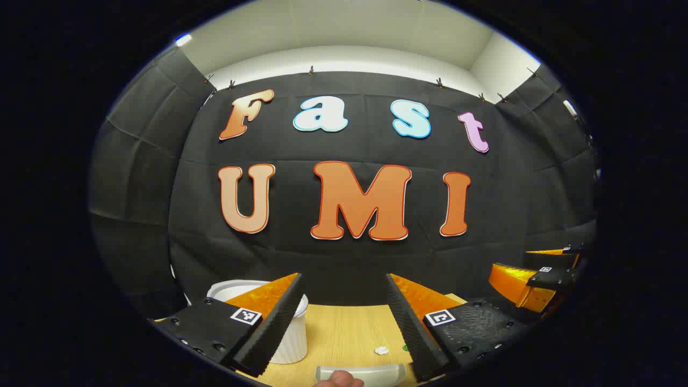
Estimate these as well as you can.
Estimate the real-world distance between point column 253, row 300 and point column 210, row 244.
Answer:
59.9 cm
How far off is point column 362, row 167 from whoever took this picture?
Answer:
51.0 cm
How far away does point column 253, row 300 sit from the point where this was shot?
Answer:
7.6 cm
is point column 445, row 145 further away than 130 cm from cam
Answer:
no
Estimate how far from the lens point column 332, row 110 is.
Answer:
53.6 cm
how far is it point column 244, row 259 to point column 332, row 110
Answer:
65.8 cm
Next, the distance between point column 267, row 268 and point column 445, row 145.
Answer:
79.2 cm
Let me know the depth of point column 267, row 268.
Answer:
47.8 cm
